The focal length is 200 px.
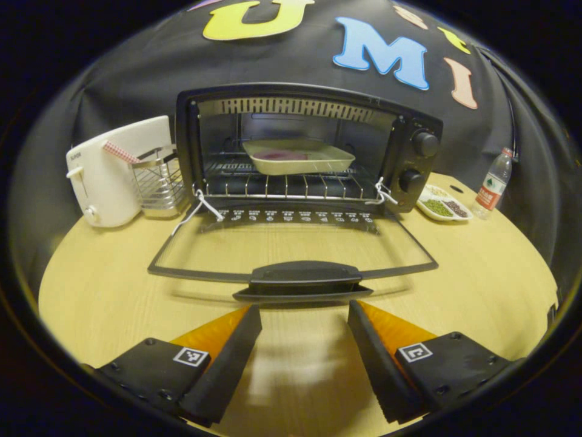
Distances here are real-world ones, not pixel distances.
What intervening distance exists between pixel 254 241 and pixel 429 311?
227 mm

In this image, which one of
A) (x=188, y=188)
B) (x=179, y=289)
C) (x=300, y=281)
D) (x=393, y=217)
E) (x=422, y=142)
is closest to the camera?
(x=300, y=281)

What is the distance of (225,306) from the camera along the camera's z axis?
0.161 meters

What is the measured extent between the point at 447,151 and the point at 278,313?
0.844m

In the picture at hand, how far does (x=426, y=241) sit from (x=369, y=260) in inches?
4.96

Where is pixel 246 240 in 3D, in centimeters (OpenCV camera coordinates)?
(-5.6, 3.0, 23.7)

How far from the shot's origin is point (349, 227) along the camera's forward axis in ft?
0.871

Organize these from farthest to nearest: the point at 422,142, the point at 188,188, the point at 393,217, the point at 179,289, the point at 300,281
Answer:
1. the point at 393,217
2. the point at 188,188
3. the point at 422,142
4. the point at 179,289
5. the point at 300,281

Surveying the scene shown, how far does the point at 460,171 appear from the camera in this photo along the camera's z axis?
592 millimetres

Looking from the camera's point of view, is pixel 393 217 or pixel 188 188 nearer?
pixel 188 188

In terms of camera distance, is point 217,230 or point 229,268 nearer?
point 229,268

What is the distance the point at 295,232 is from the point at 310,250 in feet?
0.127

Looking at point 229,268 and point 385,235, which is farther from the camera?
point 385,235

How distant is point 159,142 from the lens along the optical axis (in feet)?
1.000

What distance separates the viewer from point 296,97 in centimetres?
17.6

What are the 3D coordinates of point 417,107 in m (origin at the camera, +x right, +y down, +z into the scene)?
(0.419, -0.431, 0.447)

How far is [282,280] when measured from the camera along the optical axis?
14.0cm

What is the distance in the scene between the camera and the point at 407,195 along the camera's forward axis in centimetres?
25.7

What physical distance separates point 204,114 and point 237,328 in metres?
0.264

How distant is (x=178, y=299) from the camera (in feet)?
0.526

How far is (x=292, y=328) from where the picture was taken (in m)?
0.141

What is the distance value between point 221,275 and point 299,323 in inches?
3.21

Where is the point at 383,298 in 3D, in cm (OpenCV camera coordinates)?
(9.5, 9.3, 16.8)
